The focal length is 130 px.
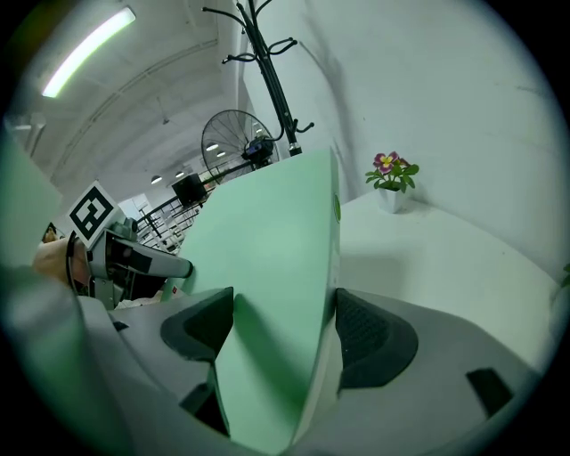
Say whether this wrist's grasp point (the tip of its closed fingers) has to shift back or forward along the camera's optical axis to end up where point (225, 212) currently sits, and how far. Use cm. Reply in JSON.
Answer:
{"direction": "forward", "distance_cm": 3.3}

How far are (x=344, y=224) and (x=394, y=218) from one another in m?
0.136

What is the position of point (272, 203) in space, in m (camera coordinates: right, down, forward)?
(-0.010, -0.018, 0.117)

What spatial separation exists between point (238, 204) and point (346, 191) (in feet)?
2.071

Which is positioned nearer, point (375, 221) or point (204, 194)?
point (375, 221)

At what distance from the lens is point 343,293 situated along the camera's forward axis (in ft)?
0.231

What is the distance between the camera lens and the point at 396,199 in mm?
271

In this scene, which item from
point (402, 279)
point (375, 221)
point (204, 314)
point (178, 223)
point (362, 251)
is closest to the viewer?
point (204, 314)

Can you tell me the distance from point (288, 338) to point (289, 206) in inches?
3.69

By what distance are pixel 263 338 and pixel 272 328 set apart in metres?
0.010

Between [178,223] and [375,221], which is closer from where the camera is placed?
[375,221]

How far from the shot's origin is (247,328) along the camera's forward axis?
0.077m

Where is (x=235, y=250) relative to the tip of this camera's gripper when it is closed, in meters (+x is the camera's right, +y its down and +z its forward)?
(-0.035, -0.030, 0.006)

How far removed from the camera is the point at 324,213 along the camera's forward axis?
0.097 meters

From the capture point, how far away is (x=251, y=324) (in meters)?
0.078

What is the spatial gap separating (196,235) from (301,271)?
137 millimetres

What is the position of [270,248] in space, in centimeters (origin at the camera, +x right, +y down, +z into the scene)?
(-1.0, 1.8, 10.1)

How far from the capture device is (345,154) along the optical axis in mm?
528

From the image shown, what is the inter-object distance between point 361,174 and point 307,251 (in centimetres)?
55.7

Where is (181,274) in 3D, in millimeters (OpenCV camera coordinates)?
(-120, 60, 130)

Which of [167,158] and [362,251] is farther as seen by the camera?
[167,158]

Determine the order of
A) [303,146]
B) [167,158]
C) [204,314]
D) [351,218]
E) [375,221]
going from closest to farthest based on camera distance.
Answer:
1. [204,314]
2. [375,221]
3. [351,218]
4. [303,146]
5. [167,158]

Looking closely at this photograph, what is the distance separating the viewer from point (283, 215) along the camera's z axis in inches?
4.25

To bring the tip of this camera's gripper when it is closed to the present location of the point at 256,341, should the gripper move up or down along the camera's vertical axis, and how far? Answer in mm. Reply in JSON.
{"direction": "down", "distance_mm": 23}

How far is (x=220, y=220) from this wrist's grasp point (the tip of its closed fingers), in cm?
9.0

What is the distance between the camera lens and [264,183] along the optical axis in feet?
0.436

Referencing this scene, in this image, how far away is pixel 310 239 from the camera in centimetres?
9.3
